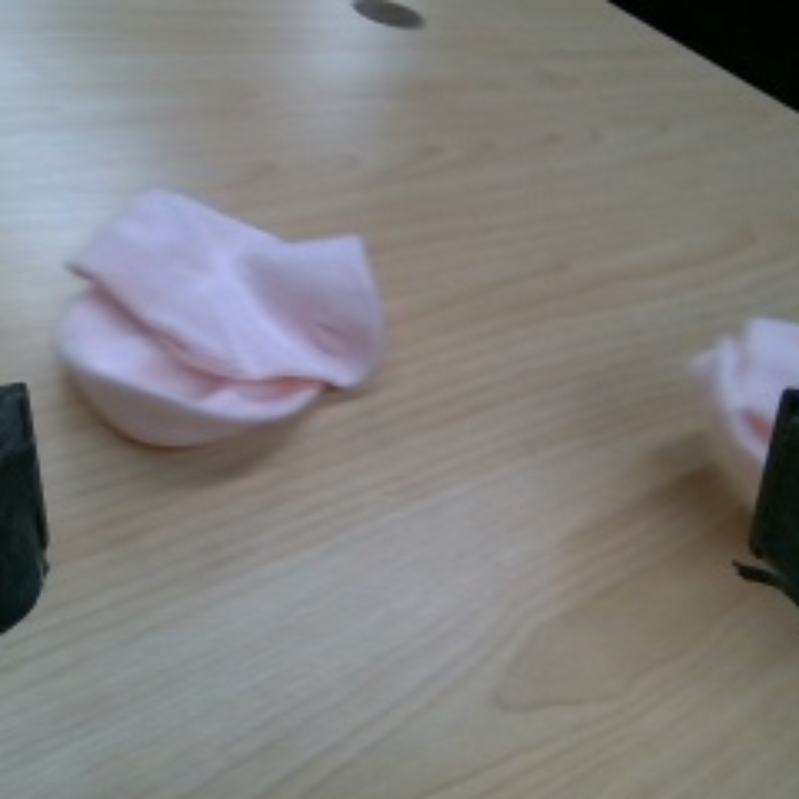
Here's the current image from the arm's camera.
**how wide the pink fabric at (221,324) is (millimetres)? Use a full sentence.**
In reality, the pink fabric at (221,324) is 90 millimetres wide.

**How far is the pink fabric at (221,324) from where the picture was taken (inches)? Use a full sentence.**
From where the picture was taken, the pink fabric at (221,324) is about 8.3 inches away.

